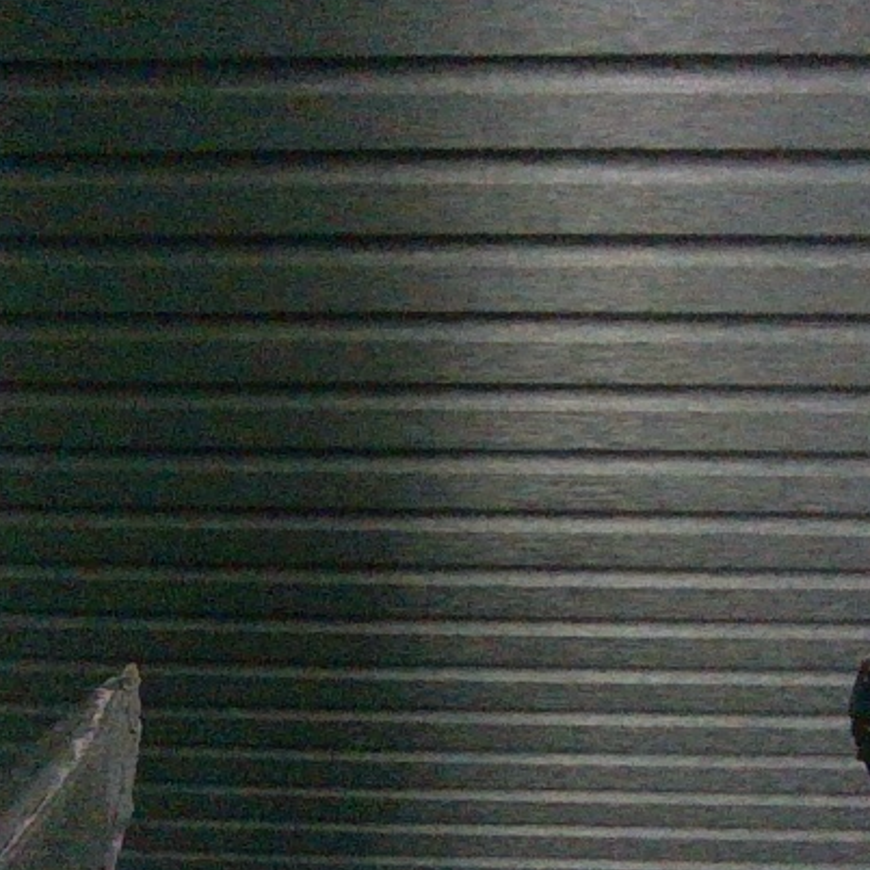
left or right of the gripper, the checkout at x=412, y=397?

left

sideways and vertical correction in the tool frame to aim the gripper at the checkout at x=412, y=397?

Left: 11 mm, down: 41 mm

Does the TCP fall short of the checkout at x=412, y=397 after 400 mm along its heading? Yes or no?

No

